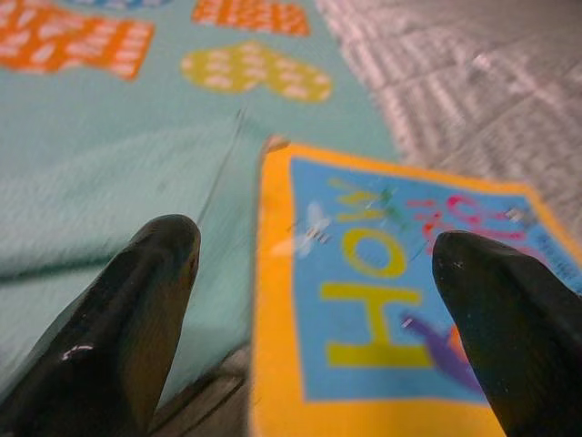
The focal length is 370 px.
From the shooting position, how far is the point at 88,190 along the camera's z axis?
16.9 cm

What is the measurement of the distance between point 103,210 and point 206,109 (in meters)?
0.121

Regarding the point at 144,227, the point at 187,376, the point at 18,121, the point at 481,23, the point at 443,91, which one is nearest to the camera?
the point at 144,227

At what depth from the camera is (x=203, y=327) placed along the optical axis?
0.130 metres

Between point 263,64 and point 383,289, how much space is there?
0.835ft

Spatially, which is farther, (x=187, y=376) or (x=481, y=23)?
(x=481, y=23)

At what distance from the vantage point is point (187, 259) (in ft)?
0.297

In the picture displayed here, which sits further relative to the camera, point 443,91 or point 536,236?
point 443,91

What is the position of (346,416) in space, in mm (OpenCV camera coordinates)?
(16, 61, 114)

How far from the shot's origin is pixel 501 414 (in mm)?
73

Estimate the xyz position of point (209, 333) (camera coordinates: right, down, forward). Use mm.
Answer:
(-29, 40, 129)

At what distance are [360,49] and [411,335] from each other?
377 mm

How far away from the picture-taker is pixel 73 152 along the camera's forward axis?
19.3 cm

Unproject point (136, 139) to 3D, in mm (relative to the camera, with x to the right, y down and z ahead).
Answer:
(-87, -44, 205)

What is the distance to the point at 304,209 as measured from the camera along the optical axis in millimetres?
182

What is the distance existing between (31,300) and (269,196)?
0.104m

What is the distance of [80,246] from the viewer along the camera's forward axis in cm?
14.6

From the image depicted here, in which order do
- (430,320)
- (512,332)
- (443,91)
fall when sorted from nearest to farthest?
(512,332) < (430,320) < (443,91)

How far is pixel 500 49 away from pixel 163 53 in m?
0.513

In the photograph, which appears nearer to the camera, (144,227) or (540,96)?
(144,227)

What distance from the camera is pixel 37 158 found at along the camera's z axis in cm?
18.5

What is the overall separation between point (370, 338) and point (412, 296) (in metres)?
0.032

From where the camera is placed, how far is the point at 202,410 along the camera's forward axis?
12.8 cm
